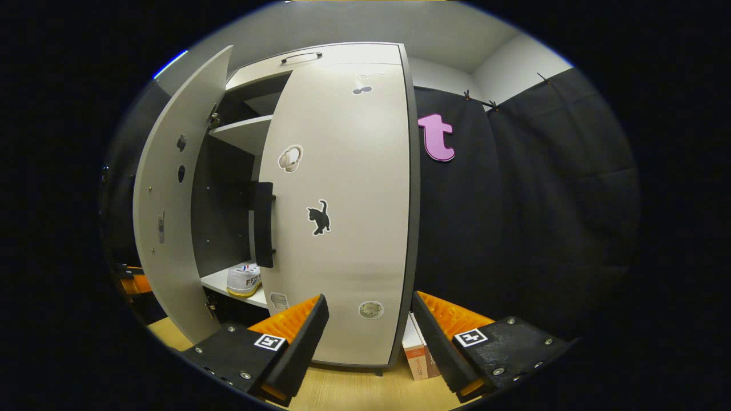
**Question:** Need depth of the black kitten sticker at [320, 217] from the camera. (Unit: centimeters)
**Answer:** Roughly 26.5 cm

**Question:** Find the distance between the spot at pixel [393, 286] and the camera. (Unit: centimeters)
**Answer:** Roughly 26.6 cm

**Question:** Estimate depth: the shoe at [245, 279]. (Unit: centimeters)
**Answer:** Roughly 28.6 cm

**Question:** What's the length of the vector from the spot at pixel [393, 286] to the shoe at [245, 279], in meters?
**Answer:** Roughly 0.293 m

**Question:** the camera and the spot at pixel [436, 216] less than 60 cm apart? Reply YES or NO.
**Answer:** NO

